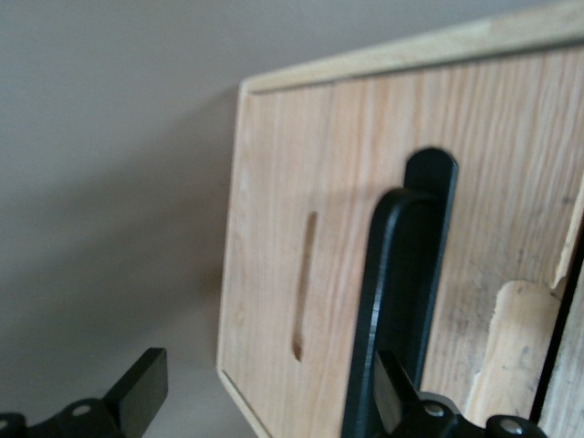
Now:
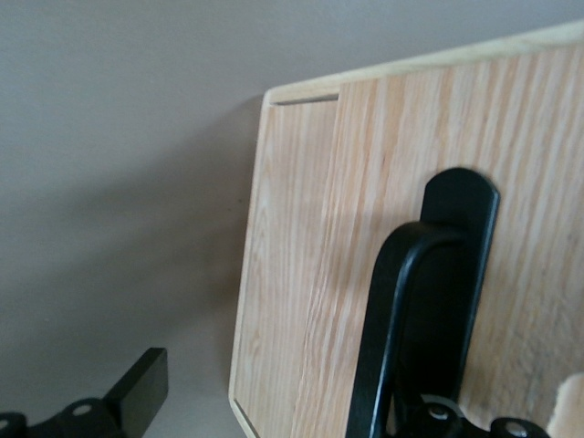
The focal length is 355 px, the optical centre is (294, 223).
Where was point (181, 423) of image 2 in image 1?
[173, 394]
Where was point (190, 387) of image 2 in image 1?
[180, 360]
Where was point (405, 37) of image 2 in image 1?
[372, 29]
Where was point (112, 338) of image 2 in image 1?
[106, 315]
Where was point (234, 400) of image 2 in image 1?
[223, 370]
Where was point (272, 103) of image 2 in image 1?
[248, 93]
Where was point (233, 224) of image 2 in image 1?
[215, 207]
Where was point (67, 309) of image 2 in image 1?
[62, 289]
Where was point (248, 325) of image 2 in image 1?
[233, 300]
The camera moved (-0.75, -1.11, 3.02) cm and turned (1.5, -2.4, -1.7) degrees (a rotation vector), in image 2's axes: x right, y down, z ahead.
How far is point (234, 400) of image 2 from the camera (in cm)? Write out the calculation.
Match in image 1: (223, 370)
Lens distortion: small
Without the rotation = (223, 370) rotated by (-1.5, 2.4, 1.7) degrees = (233, 378)
Parallax in y = 378 − 400 = -22 px
Pixels from centre = 378 − 223 = 155 px
Depth = (focal length × move down − pixels from centre × move ahead) ÷ parallax = (355 × (-1.11) − 155 × 3.02) ÷ (-22) = (-394.05 − 468.1) ÷ (-22) = -862.15 ÷ (-22) = 39.2 cm
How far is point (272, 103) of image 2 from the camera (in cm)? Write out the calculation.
Match in image 1: (248, 93)
Lens distortion: small
Without the rotation = (248, 93) rotated by (-1.5, 2.4, 1.7) degrees = (267, 103)
Parallax in x = 267 − 272 = -5 px, too small to triangulate
Depth ≈ 32.6 cm
